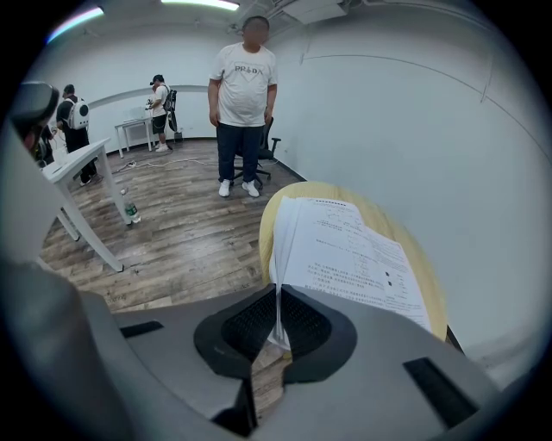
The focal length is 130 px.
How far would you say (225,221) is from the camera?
115.7 cm

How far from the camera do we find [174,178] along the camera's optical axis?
1473 millimetres

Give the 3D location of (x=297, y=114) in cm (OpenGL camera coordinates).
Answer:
(34.3, 188.9, -188.5)

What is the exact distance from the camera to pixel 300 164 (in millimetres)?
2166

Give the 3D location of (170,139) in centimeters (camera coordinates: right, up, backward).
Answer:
(-293.2, 225.5, -257.6)

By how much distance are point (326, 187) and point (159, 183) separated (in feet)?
6.496

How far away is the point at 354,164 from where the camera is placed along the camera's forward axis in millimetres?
1439

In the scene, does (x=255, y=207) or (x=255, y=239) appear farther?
(x=255, y=207)

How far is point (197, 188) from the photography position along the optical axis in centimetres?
142.6

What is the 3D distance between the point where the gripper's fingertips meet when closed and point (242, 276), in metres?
0.837

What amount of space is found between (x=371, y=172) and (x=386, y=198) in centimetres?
35.3

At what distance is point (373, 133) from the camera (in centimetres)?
112.7

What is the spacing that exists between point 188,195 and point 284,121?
7.242 feet

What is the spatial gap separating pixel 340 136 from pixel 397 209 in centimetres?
116.9

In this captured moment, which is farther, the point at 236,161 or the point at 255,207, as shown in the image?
the point at 236,161

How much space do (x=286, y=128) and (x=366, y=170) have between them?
5.539ft

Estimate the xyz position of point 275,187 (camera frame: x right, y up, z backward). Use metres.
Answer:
(-0.040, 0.502, -1.851)

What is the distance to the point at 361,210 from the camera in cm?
38.0

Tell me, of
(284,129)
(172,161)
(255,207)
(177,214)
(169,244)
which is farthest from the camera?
(284,129)

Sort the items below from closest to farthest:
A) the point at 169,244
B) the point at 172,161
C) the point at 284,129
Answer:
the point at 169,244
the point at 172,161
the point at 284,129

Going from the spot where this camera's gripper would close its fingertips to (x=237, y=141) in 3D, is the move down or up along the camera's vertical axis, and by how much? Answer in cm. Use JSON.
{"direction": "up", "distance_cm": 80.3}

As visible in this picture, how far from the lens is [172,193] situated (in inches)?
49.41

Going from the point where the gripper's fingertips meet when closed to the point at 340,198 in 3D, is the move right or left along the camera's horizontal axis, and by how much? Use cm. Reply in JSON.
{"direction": "right", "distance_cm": 20.9}

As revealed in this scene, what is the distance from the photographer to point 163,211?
104.3 cm

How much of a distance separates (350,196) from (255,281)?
2.516ft

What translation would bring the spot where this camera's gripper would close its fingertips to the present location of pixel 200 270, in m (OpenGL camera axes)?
(-0.528, -0.278, -0.683)

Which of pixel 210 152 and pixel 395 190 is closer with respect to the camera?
pixel 395 190
